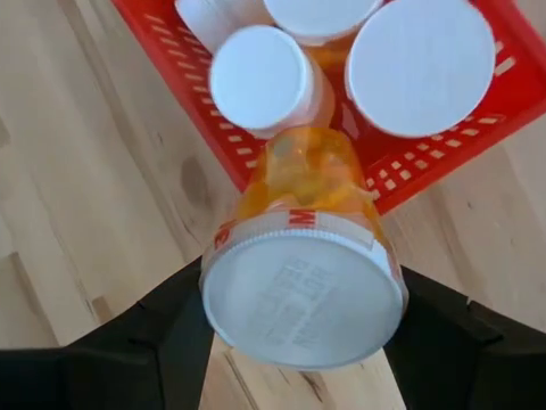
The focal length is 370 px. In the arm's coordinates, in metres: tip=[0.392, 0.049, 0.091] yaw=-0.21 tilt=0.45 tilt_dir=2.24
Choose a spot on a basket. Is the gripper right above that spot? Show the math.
Basket: pixel (406, 164)
Spot straight below the gripper: (297, 268)
Error right in the image: about 0.030 m
Error up in the image: about 0.031 m
Image right, in the arm's axes = (cos(yaw), sin(yaw)) = (cos(-0.21), sin(-0.21)) = (0.978, -0.208)
Image up, in the arm's axes = (-sin(yaw), cos(yaw)) = (0.208, 0.978)
Move = error right * image right + error up * image up = 0.030 * (0.978, -0.208) + 0.031 * (0.208, 0.978) = (0.036, 0.024) m
New position = tip + move = (0.392, 0.049) + (0.036, 0.024) = (0.428, 0.073) m
Length of the move = sqrt(0.036^2 + 0.024^2) = 0.043 m
Lined up (within 0.02 m)? 0.043 >= 0.02, so no
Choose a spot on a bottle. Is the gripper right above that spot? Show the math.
Bottle: pixel (272, 91)
Spot straight below the gripper: (297, 268)
Error right in the image: about -0.016 m
Error up in the image: about 0.057 m
Image right, in the arm's axes = (cos(yaw), sin(yaw)) = (cos(-0.21), sin(-0.21)) = (0.978, -0.208)
Image up, in the arm's axes = (-sin(yaw), cos(yaw)) = (0.208, 0.978)
Move = error right * image right + error up * image up = -0.016 * (0.978, -0.208) + 0.057 * (0.208, 0.978) = (-0.004, 0.059) m
New position = tip + move = (0.392, 0.049) + (-0.004, 0.059) = (0.388, 0.108) m
Length of the move = sqrt((-0.004)^2 + 0.059^2) = 0.059 m
Lined up (within 0.02 m)? 0.059 >= 0.02, so no
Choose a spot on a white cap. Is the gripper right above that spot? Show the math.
White cap: pixel (421, 60)
Spot straight below the gripper: (297, 268)
Error right in the image: about 0.033 m
Error up in the image: about 0.064 m
Image right, in the arm's axes = (cos(yaw), sin(yaw)) = (cos(-0.21), sin(-0.21)) = (0.978, -0.208)
Image up, in the arm's axes = (-sin(yaw), cos(yaw)) = (0.208, 0.978)
Move = error right * image right + error up * image up = 0.033 * (0.978, -0.208) + 0.064 * (0.208, 0.978) = (0.046, 0.056) m
New position = tip + move = (0.392, 0.049) + (0.046, 0.056) = (0.438, 0.105) m
Length of the move = sqrt(0.046^2 + 0.056^2) = 0.072 m
Lined up (within 0.02 m)? 0.072 >= 0.02, so no
